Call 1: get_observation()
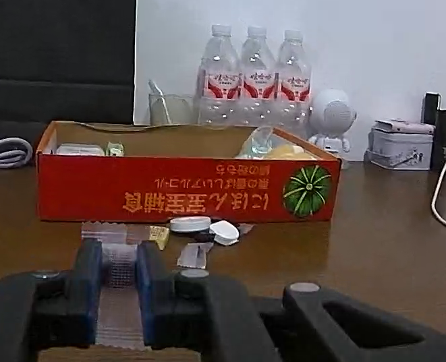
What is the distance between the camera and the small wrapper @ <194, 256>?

43.3 centimetres

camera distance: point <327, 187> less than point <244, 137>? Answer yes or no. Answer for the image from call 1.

Yes

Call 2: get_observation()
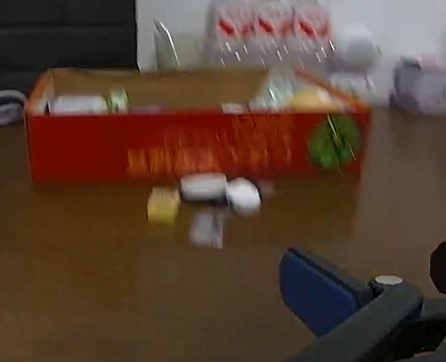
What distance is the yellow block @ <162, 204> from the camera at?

41.1 centimetres

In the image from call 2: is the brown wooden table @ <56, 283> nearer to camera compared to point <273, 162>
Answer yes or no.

Yes

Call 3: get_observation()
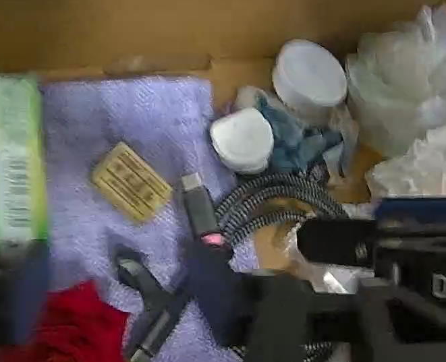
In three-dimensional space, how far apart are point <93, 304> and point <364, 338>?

12.0 centimetres

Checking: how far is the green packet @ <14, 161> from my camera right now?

16.3 centimetres

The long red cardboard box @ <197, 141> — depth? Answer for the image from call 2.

44.3 centimetres

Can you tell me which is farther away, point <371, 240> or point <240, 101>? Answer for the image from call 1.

Point <240, 101>

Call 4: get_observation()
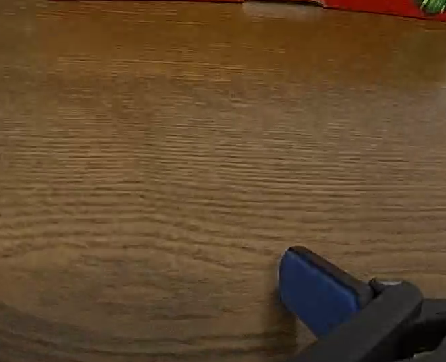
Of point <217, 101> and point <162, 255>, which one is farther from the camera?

Point <217, 101>

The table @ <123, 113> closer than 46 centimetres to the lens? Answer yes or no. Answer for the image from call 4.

Yes

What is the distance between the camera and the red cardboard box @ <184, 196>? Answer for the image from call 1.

51.2 centimetres

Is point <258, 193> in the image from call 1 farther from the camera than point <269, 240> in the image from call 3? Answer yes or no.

Yes

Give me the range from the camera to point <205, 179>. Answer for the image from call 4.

19.5 centimetres

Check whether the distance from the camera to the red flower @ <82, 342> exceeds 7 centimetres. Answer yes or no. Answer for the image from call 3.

Yes

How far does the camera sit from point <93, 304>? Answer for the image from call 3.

17.6 centimetres

